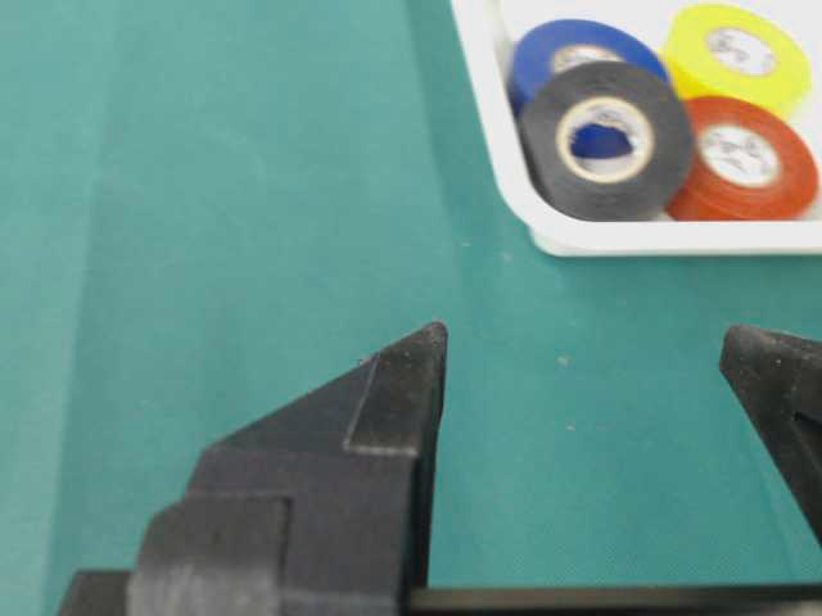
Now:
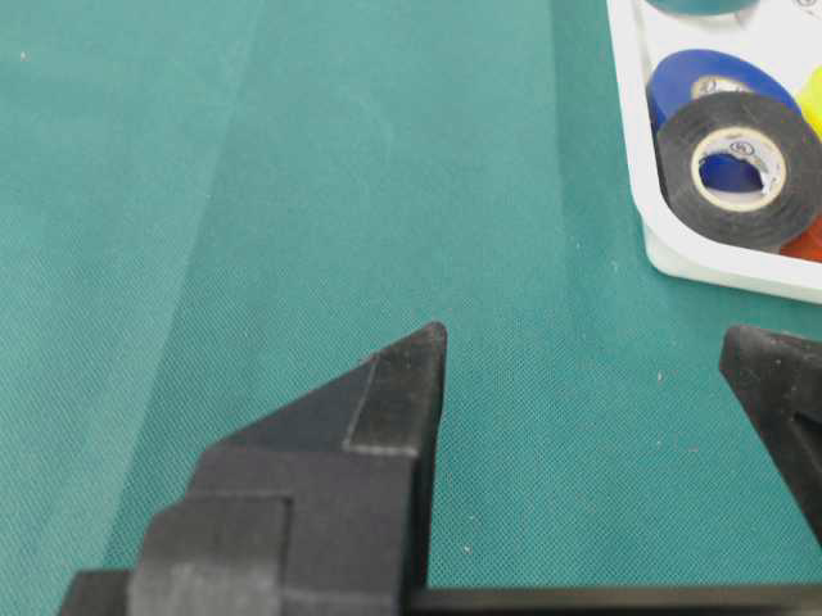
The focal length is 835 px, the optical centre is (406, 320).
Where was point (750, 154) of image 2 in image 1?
[616, 120]
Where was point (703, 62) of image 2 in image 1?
[559, 32]
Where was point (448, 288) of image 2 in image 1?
[343, 313]
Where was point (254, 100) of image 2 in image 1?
[117, 159]
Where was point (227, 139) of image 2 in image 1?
[95, 205]
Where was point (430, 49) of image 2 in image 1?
[289, 69]
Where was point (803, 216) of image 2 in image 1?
[675, 175]
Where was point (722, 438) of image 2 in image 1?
[633, 408]
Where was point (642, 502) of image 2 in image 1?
[564, 489]
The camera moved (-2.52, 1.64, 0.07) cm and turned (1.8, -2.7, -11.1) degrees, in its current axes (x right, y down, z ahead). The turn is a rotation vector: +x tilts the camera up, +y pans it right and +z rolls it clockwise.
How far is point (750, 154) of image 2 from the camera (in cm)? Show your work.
Match in image 1: (616, 120)
Lens distortion: small
Corrected for the turn = (616, 120) rotated by (-1.8, 2.7, 11.1) degrees = (689, 193)
Shift in x = 689 − 750 = -61 px
Pixels from centre = 689 − 406 = 283 px
Depth = (focal length × move right − pixels from centre × move ahead) ÷ shift = (835 × (-2.52) − 283 × 0.07) ÷ (-61) = (-2104.2 − 19.81) ÷ (-61) = -2124.01 ÷ (-61) = 34.8 cm
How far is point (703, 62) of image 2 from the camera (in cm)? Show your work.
Match in image 1: (559, 32)
Lens distortion: small
Corrected for the turn = (559, 32) rotated by (-1.8, 2.7, 11.1) degrees = (649, 96)
Shift in x = 649 − 703 = -54 px
Pixels from centre = 649 − 406 = 243 px
Depth = (focal length × move right − pixels from centre × move ahead) ÷ shift = (835 × (-2.52) − 243 × 0.07) ÷ (-54) = (-2104.2 − 17.01) ÷ (-54) = -2121.21 ÷ (-54) = 39.3 cm
